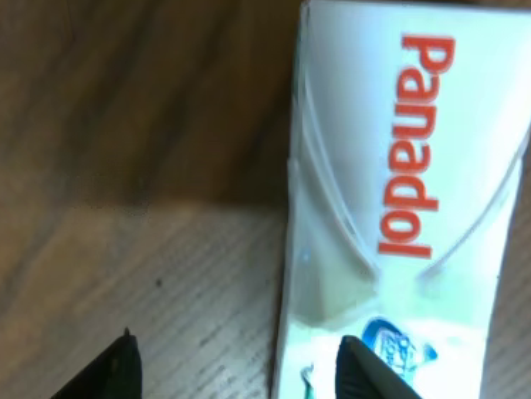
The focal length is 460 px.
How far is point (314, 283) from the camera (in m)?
0.107
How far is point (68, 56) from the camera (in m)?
0.127
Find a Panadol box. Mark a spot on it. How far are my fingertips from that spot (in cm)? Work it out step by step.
Where the fingertips would meet: pixel (237, 373), depth ≈ 9.5 cm
Panadol box: pixel (418, 75), depth ≈ 9.6 cm
Ahead = object depth - fingertip depth = 9.6 - 9.5 = 0.1 cm
Right of the fingertips ≈ 3.8 cm
Down from the fingertips ≈ -6.2 cm
Straight-line distance = sqrt(ahead^2 + right^2 + down^2) = sqrt(0.1^2 + 3.8^2 + (-6.2)^2) = 7.3 cm
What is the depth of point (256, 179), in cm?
13.1
